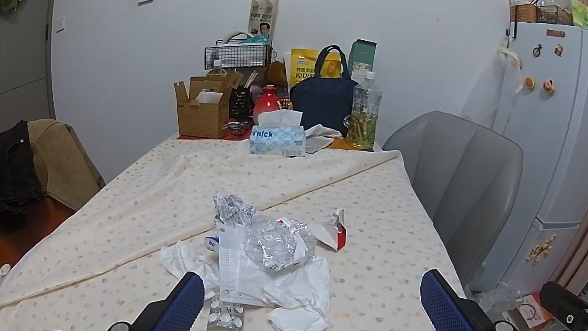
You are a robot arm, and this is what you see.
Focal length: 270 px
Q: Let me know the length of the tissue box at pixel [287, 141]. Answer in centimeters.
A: I'd guess 13.4 centimeters.
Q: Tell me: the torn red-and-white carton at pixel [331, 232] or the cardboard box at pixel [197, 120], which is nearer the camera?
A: The torn red-and-white carton sits closer.
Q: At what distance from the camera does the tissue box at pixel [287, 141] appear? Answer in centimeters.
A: 63.1 centimeters or so.
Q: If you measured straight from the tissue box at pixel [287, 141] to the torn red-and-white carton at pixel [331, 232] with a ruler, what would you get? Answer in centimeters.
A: Roughly 32.3 centimeters in a straight line.
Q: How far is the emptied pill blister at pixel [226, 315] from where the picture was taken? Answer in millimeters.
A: It's about 242 millimeters away.
